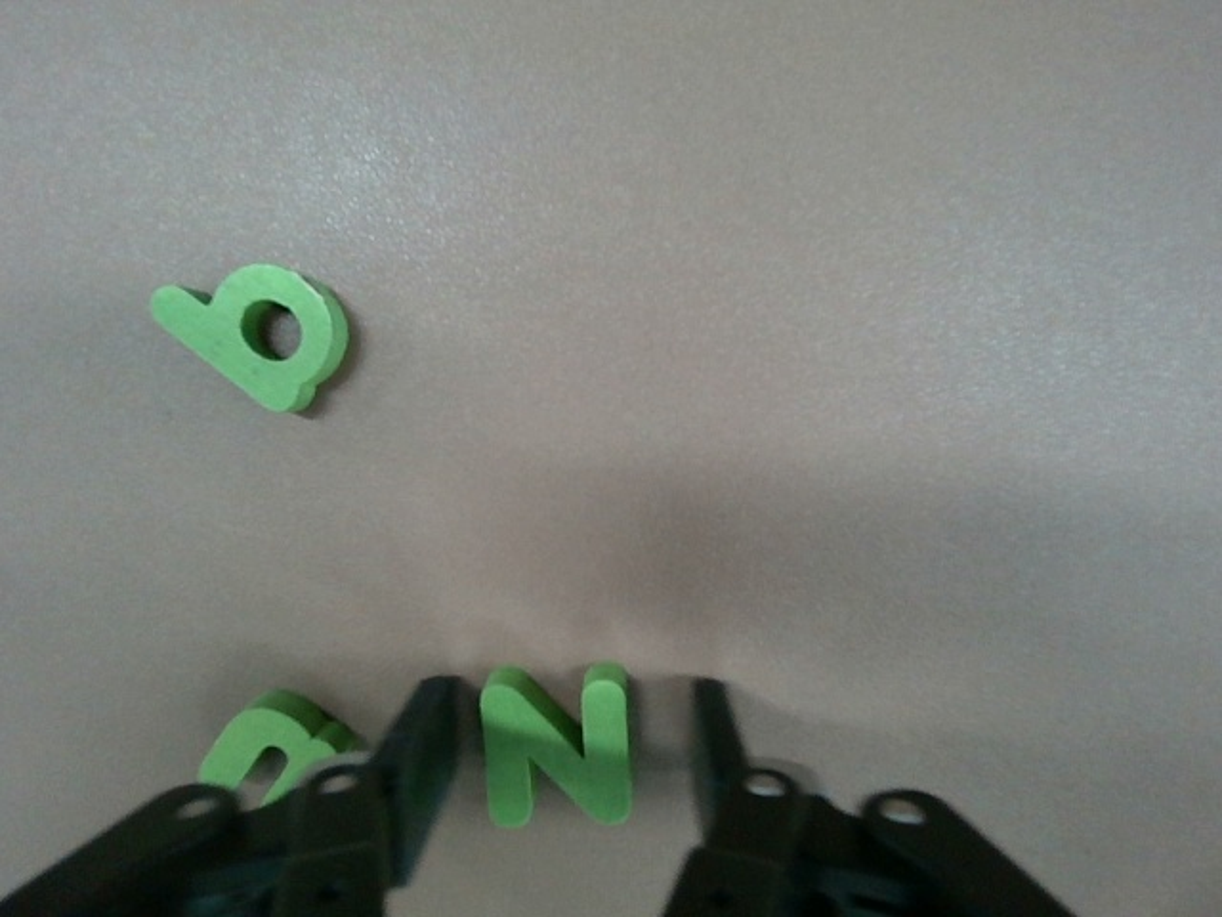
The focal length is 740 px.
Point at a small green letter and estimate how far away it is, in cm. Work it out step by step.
Position in the image: (531, 734)
Opposite edges: (485, 747), (626, 742)
Span in pixels = √((626 − 485)² + (747 − 742)²) = 141 px
True span ≈ 2.8 cm
Distance from the camera = focal length × true span / span in pixels = 740 × 2.8 / 141 = 14.7 cm
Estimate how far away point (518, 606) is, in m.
0.15
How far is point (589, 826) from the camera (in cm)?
16.0
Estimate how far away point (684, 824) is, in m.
0.16
